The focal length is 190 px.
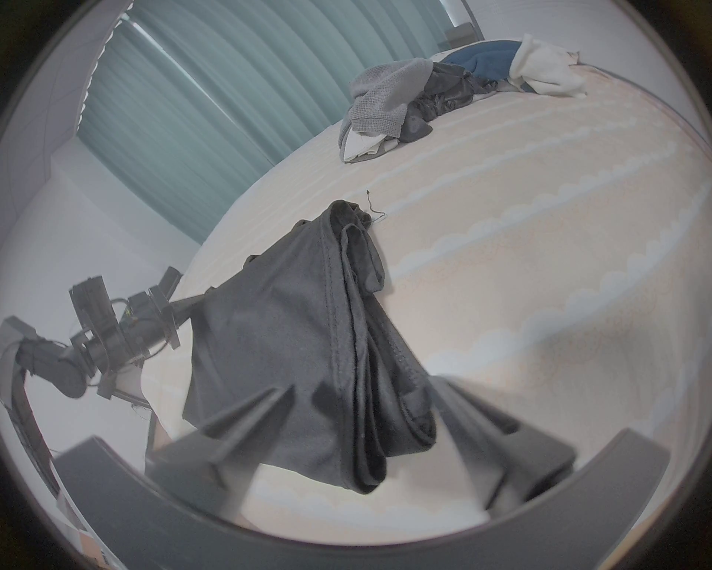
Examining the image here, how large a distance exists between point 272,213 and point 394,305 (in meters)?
0.400

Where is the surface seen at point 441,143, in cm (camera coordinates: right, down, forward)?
(11.4, -19.0, 20.8)

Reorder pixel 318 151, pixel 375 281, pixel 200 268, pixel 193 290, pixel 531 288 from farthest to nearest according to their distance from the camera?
pixel 200 268 → pixel 318 151 → pixel 193 290 → pixel 375 281 → pixel 531 288

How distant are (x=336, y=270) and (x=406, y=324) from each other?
7.4 cm

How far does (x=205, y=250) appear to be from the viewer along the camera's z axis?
0.815 meters

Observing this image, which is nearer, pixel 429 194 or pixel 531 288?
pixel 531 288

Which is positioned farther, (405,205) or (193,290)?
(193,290)

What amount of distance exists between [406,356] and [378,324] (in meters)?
0.027

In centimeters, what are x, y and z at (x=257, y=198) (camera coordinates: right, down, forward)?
(-38.8, -34.2, 67.1)

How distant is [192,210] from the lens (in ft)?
5.429

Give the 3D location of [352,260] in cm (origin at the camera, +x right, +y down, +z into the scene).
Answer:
(-0.3, -2.3, 17.7)

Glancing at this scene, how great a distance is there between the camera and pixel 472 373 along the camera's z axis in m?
0.082

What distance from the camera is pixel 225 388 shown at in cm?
17.5

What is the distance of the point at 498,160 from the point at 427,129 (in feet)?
0.500

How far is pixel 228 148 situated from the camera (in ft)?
3.992

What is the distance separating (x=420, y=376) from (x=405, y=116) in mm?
334

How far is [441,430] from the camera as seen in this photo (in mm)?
85

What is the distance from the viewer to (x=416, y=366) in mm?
108

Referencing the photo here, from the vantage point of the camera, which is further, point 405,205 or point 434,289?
point 405,205

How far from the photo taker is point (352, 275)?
0.524ft

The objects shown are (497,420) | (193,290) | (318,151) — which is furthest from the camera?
(318,151)

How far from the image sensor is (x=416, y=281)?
0.421 ft

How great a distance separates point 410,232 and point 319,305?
9.7 cm
